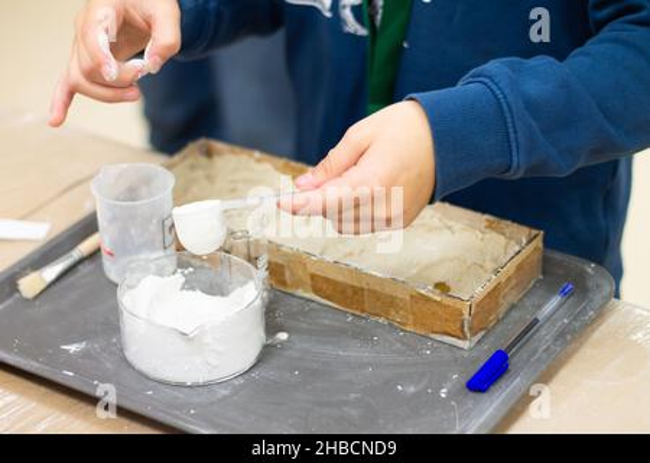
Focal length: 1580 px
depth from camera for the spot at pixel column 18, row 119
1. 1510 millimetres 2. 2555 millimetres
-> 1. 1510 millimetres
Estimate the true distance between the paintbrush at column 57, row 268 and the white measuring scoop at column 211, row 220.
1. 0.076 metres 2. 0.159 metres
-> 2. 0.159 metres
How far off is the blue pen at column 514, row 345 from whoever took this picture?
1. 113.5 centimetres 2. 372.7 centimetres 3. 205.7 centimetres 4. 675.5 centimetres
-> 1. 113.5 centimetres
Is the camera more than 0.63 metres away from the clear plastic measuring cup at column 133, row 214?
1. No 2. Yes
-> 2. Yes
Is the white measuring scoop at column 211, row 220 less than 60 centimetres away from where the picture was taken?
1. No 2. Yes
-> 1. No
